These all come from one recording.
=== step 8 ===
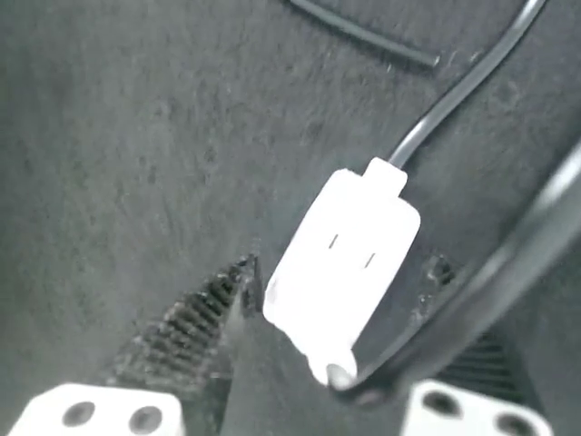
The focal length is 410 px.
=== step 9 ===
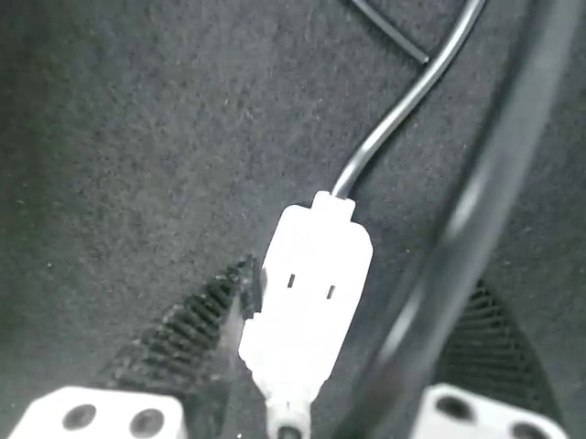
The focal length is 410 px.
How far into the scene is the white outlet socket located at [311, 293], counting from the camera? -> 12.1cm
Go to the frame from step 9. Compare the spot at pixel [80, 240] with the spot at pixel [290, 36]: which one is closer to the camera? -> The spot at pixel [290, 36]
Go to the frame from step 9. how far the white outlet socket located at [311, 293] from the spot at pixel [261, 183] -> 3.7cm
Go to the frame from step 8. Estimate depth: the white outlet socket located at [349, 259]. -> 11.9cm
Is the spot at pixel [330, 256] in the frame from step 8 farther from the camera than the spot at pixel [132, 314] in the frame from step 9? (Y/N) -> N
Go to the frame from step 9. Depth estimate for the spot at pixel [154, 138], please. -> 12.9cm
